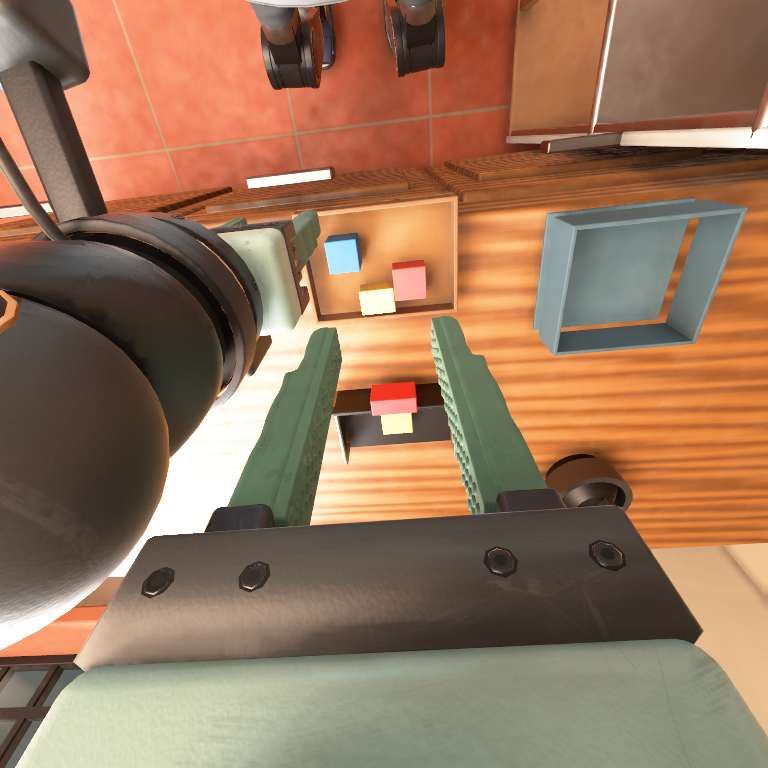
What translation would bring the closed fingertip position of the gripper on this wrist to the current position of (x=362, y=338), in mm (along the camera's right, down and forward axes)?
(-37, -58, 472)

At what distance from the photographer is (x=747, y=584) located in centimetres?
144.9

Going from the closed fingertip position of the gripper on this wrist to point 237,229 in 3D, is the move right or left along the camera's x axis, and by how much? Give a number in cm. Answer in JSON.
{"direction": "left", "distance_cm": 6.3}

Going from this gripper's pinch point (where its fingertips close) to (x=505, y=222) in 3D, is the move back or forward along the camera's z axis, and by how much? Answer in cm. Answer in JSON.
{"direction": "forward", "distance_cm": 37.0}

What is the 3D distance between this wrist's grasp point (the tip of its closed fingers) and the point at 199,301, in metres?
0.079

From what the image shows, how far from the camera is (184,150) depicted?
1280mm

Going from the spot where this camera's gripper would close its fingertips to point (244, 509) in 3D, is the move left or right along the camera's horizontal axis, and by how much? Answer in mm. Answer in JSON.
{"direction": "left", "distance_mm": 30}

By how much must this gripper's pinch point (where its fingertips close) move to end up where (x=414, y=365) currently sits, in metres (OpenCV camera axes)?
(0.054, -0.013, 0.501)

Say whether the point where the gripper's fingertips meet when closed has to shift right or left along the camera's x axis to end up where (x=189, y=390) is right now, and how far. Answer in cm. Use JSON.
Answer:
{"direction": "left", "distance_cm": 5.6}

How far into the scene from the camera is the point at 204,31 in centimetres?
111.5

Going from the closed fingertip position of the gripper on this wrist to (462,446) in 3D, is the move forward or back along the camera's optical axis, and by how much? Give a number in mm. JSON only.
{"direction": "back", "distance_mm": 67}

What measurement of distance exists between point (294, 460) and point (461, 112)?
4.811ft

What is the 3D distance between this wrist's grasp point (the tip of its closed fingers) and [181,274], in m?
0.083

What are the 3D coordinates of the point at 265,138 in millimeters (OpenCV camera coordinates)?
(-399, -827, 1260)

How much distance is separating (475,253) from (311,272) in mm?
247

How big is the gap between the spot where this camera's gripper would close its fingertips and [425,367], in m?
0.508

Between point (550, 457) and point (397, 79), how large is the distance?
1214 millimetres

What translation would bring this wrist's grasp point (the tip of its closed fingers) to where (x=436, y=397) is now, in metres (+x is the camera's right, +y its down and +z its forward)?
(0.090, 0.043, 0.478)

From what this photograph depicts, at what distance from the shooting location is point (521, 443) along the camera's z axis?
0.090 meters

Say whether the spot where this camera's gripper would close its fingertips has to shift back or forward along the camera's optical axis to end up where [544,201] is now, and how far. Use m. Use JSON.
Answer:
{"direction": "forward", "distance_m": 0.383}
